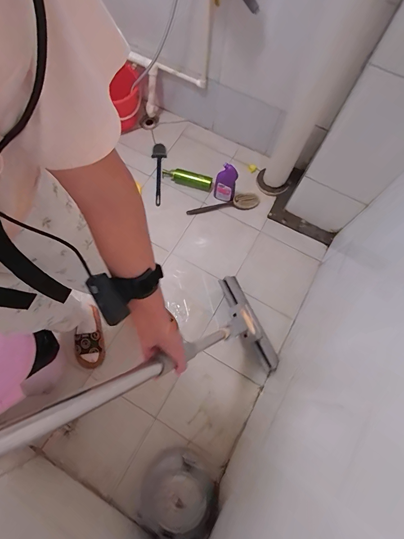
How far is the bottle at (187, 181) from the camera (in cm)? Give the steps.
Edges: (162, 171), (212, 185)
Physical size ≈ 25.5 cm
Size in the image = √((212 - 162)² + (185 - 171)²) = 52 px
Focal length ≈ 310 px
Distance from the camera = focal length × physical size / size in the image = 310 × 25.5 / 52 = 152.0 cm
